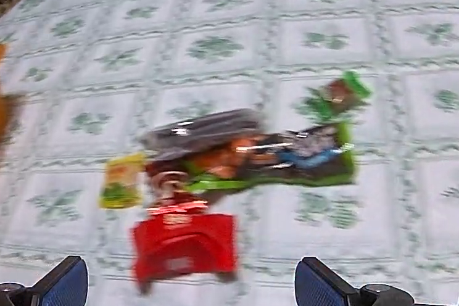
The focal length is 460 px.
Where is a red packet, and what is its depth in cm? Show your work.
Position in the image: (184, 243)
Endpoints: (134, 249), (236, 236)
Apparent size = √((236 − 134)² + (249 − 236)²) = 103 px
True size ≈ 6.2 cm
Distance from the camera = focal length × true size ÷ apparent size = 460 × 6.2 ÷ 103 = 27.7 cm
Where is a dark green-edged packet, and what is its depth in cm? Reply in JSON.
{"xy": [292, 154], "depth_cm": 29.0}
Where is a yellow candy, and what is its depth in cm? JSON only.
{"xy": [122, 182], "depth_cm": 32.5}
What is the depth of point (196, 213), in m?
0.287
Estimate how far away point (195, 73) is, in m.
0.400
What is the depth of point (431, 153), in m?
0.279
